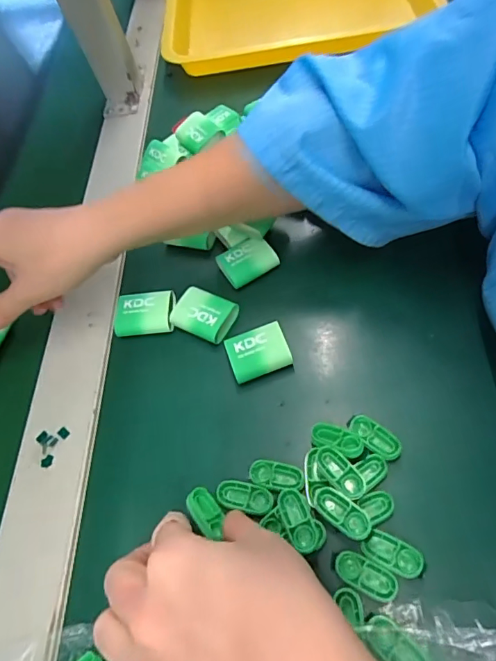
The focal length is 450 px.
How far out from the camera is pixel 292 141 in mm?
275

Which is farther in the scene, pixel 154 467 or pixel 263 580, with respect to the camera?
pixel 154 467

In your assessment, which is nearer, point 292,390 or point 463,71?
point 463,71

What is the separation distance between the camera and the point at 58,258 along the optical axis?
11.80 inches

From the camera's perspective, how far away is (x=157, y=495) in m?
0.305

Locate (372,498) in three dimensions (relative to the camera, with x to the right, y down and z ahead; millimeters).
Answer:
(74, 98, 265)

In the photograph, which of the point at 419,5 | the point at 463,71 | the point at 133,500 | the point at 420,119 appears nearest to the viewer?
the point at 463,71

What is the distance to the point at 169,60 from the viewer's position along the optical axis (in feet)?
1.629

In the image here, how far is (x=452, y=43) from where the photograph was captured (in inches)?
8.49

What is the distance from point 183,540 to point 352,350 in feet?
0.558

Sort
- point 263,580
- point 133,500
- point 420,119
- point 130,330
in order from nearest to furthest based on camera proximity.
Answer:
point 263,580
point 420,119
point 133,500
point 130,330

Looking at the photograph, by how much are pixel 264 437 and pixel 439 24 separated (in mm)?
268

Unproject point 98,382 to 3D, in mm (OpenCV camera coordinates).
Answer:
(-109, 37, 344)

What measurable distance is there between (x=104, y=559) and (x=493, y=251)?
30.5 centimetres

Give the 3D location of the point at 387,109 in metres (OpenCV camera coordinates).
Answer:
(0.083, -0.131, 0.249)

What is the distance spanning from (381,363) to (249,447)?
10.7 centimetres

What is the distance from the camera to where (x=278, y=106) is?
0.293m

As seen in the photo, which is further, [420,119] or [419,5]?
[419,5]

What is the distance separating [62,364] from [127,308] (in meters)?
0.064

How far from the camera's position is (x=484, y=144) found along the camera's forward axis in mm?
223

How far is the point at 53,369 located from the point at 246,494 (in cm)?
17.8

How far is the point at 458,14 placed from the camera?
0.218 meters

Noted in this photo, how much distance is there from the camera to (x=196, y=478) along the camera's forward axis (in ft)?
0.999
